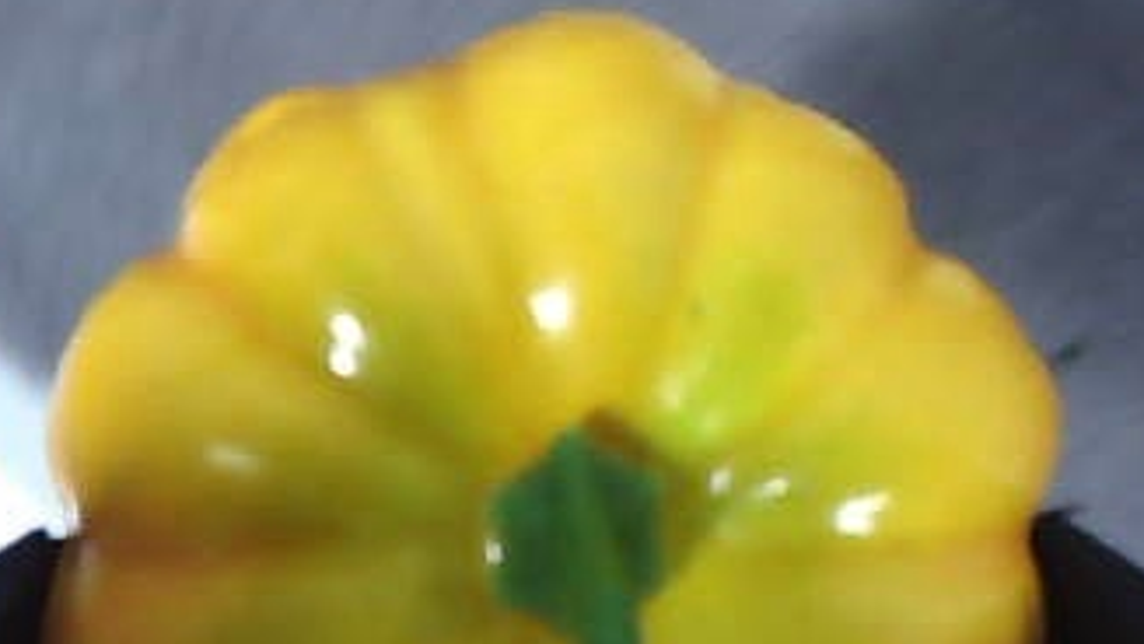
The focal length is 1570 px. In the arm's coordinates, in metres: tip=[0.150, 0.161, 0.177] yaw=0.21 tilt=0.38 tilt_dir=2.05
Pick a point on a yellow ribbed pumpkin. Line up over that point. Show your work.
Yellow ribbed pumpkin: pixel (558, 537)
Going straight down, the gripper lands at: (551, 576)
Gap right in the picture ≈ 0.003 m
Gap up in the picture ≈ 0.010 m
Picture right, in the arm's axes = (cos(yaw), sin(yaw)) = (cos(0.21), sin(0.21)) = (0.978, 0.208)
Picture up, in the arm's axes = (-sin(yaw), cos(yaw)) = (-0.208, 0.978)
Move = gap right × picture right + gap up × picture up = 0.003 × (0.978, 0.208) + 0.010 × (-0.208, 0.978) = (0.001, 0.010) m
New position = tip + move = (0.150, 0.161) + (0.001, 0.010) = (0.151, 0.171) m
Length of the move = √(0.001² + 0.010²) = 0.010 m
Lined up already (within 0.02 m)? 0.010 < 0.02, so yes
